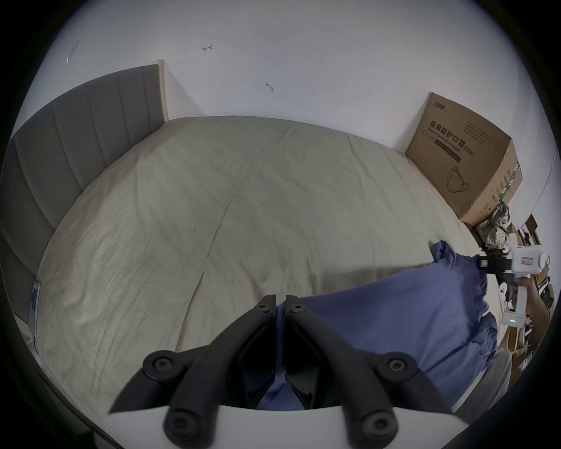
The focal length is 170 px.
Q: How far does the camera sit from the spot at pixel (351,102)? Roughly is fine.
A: 0.66m
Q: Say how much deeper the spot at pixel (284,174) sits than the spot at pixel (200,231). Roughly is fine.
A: 0.13m
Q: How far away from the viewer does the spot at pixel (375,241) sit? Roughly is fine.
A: 0.28m
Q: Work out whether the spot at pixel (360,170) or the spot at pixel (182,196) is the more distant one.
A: The spot at pixel (360,170)
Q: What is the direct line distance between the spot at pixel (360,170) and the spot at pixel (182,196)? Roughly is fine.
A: 0.50m
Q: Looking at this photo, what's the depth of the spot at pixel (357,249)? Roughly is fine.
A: 0.27m
